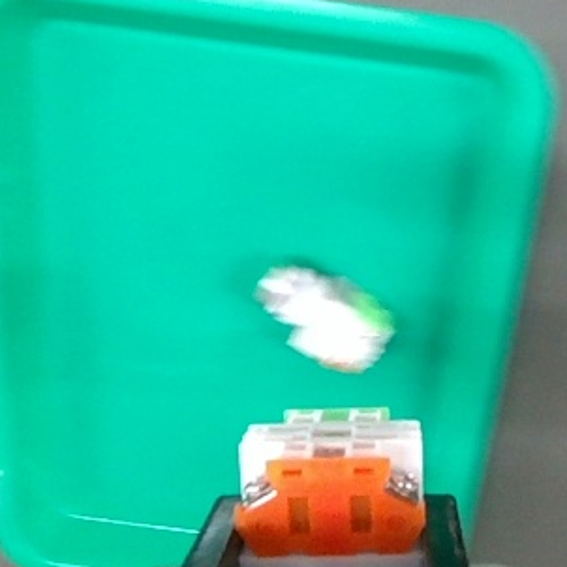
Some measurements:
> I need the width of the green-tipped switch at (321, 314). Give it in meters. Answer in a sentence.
The green-tipped switch at (321, 314) measures 0.044 meters across.
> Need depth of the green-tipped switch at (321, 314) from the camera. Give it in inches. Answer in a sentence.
The distance from the camera to the green-tipped switch at (321, 314) is 13.8 inches.
